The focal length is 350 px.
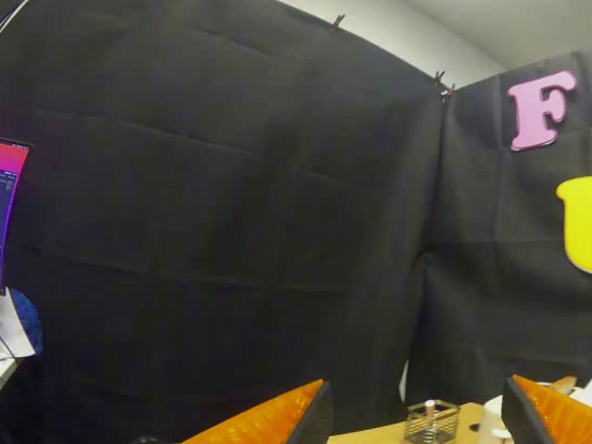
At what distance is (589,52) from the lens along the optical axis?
2.541 feet

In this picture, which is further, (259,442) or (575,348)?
(575,348)

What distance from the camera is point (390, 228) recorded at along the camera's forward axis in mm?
1064

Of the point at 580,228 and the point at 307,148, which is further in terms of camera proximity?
the point at 307,148

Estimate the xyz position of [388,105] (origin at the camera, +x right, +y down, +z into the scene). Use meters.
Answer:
(0.302, -0.481, 1.170)

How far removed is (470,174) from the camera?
1.059 m

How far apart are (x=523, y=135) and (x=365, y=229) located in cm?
62.7

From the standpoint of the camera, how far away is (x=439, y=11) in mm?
2026

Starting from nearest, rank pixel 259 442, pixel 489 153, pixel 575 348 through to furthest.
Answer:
pixel 259 442
pixel 575 348
pixel 489 153

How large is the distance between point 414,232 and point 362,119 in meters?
0.460

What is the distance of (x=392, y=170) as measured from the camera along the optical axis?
111.9 centimetres

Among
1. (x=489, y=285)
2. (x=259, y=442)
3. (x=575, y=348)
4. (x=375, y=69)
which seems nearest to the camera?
(x=259, y=442)

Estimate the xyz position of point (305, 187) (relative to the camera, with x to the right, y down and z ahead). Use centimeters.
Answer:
(2.4, -10.9, 98.6)

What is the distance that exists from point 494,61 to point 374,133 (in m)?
2.062

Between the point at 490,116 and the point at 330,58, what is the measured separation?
2.037 ft

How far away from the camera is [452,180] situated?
1110mm

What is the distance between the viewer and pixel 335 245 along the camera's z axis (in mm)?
995

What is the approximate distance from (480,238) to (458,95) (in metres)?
0.734

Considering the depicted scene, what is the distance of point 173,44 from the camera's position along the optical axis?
87.2cm

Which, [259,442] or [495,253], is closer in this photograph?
[259,442]

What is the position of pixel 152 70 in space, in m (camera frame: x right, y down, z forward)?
(-0.442, -0.468, 0.842)

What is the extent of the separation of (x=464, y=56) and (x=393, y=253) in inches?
78.99

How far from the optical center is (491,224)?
0.931 metres
